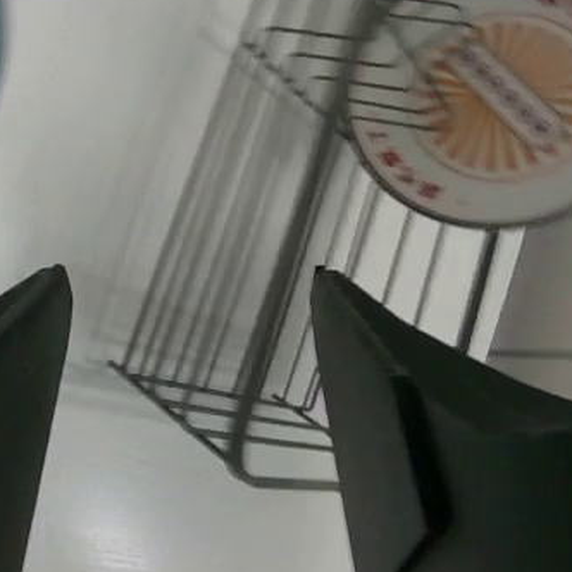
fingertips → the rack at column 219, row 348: 292 mm.
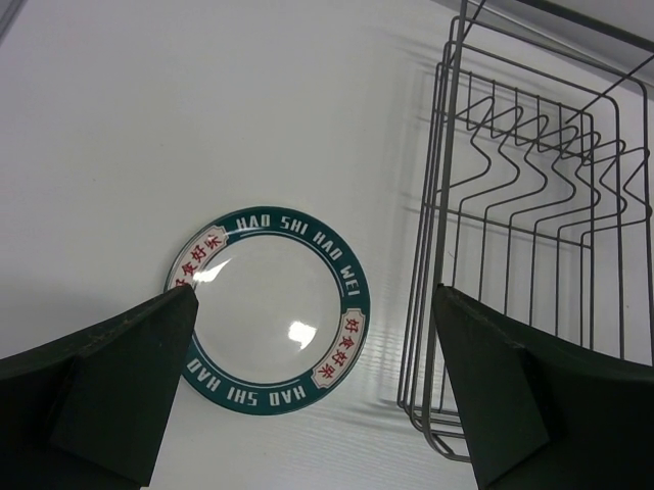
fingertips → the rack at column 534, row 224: 385 mm.
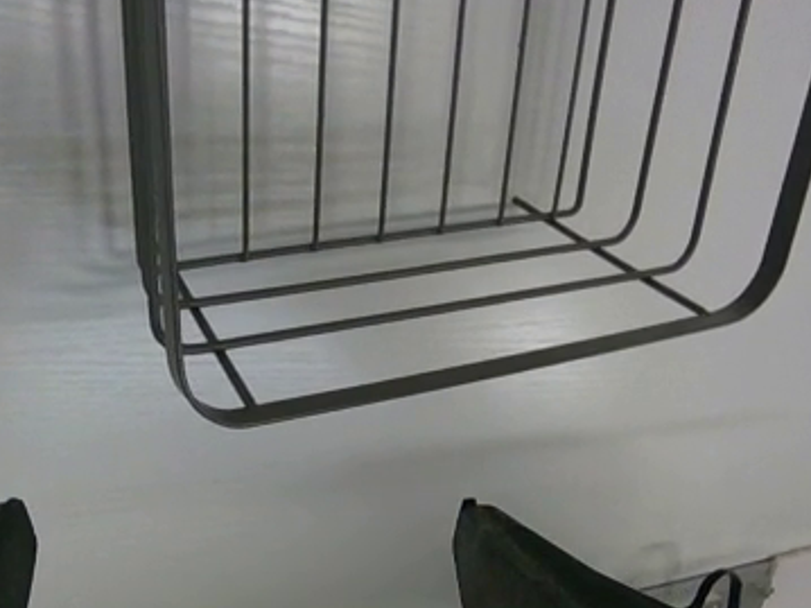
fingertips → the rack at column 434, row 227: 276 mm.
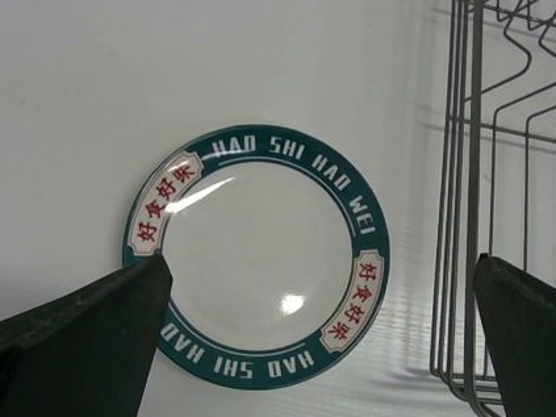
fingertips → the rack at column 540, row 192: 333 mm.
